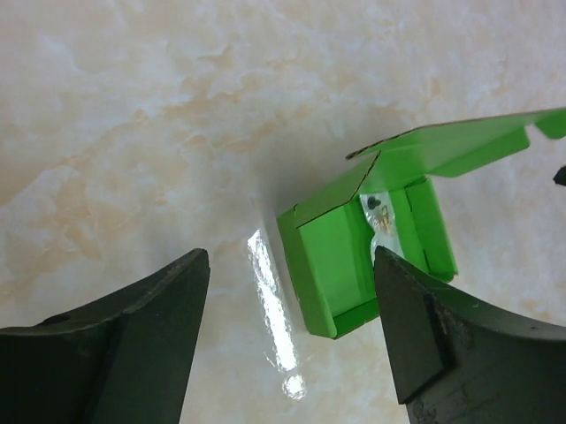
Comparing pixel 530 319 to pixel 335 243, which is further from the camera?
pixel 335 243

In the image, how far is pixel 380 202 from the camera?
0.274 metres

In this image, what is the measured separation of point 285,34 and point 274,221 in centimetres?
14.3

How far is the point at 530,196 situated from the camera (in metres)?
0.377

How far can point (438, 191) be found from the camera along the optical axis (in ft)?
1.015

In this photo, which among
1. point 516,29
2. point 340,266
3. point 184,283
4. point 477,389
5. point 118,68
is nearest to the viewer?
point 477,389

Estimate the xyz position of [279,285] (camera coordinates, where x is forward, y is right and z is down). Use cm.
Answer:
(22.5, -0.5, 4.8)

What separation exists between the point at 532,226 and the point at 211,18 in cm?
37.6

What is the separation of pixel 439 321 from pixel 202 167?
0.168 m

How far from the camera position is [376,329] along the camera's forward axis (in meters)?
0.255

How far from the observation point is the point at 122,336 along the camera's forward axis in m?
0.075

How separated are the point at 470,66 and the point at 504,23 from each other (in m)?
0.110

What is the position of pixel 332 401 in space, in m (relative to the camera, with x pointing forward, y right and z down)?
(0.229, 0.030, 0.126)

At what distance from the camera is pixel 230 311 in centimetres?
20.8

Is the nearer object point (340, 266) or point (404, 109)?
point (340, 266)

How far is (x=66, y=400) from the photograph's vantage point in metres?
0.061

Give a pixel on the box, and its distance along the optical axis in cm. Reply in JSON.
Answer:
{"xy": [363, 246], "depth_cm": 25.9}

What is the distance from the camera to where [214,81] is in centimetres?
22.7
